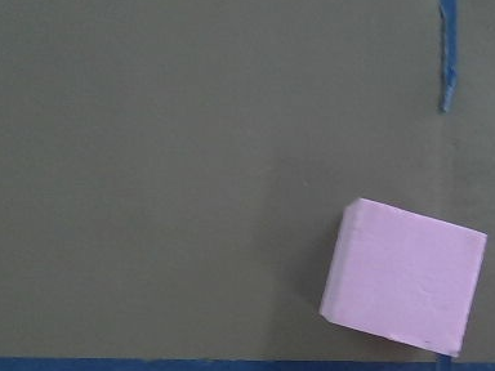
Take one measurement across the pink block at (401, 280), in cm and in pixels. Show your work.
Actual size ~ 5.9 cm
Endpoints: (386, 337), (420, 215)
Size in the image = sqrt((420 - 386)**2 + (337 - 215)**2) = 127 px
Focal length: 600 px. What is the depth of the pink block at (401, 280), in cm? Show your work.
Depth = focal length * actual size / size in the image = 600 * 5.9 / 127 = 27.9 cm
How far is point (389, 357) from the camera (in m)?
0.337
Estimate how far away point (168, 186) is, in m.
0.327
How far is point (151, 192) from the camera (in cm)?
32.7
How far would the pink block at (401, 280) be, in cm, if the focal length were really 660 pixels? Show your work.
Depth = focal length * actual size / size in the image = 660 * 5.9 / 127 = 30.7 cm
